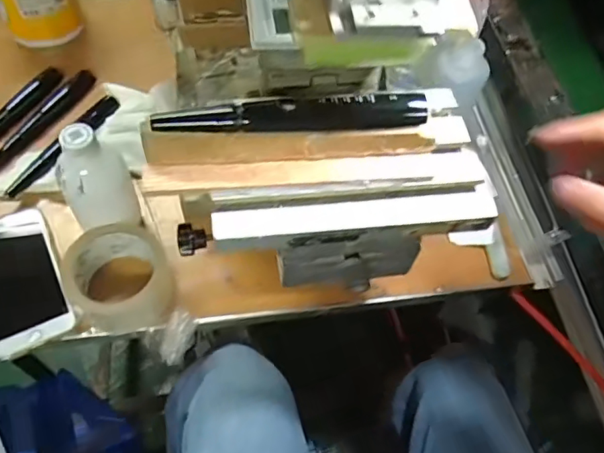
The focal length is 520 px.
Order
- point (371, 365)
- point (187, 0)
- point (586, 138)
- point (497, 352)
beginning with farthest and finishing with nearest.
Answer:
point (497, 352) → point (371, 365) → point (187, 0) → point (586, 138)

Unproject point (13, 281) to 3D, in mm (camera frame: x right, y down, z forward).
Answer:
(-401, 77, 729)

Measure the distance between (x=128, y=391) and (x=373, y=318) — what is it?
1.829ft

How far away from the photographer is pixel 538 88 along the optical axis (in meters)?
0.615

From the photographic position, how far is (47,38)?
2.301 ft

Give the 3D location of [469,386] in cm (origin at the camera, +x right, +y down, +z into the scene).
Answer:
(19.2, 18.3, 59.9)

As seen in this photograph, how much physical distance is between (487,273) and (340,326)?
0.521 meters

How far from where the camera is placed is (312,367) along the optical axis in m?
1.102

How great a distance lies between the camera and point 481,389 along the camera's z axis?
598 mm

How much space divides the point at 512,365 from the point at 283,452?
88.2 cm

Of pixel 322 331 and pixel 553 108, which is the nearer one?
pixel 553 108

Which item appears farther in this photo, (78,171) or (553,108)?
(553,108)

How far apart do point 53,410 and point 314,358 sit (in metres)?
0.544

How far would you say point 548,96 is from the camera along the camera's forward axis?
0.604 meters

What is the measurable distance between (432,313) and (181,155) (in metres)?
1.035

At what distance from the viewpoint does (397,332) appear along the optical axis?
104.6cm

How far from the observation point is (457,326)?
1244mm

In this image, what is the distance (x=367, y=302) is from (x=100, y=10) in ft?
1.863

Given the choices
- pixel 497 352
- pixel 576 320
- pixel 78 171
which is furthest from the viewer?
pixel 497 352

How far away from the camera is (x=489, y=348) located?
48.01 inches

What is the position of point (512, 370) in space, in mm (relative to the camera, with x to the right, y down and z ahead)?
(480, 327, 1192)

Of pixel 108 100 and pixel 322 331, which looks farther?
pixel 322 331

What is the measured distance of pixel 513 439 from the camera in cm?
56.5
